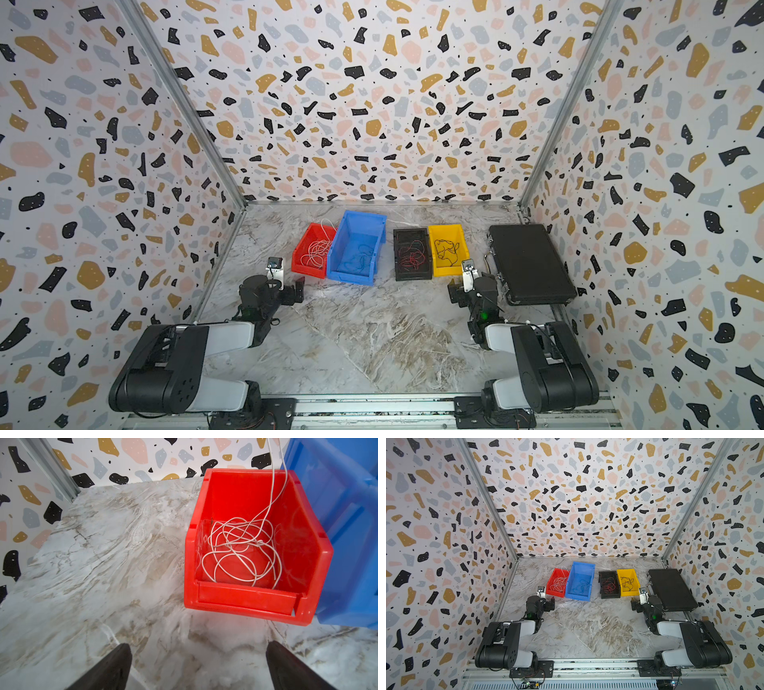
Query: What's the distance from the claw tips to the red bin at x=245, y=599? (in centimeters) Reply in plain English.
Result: Looks like 5.9 centimetres.
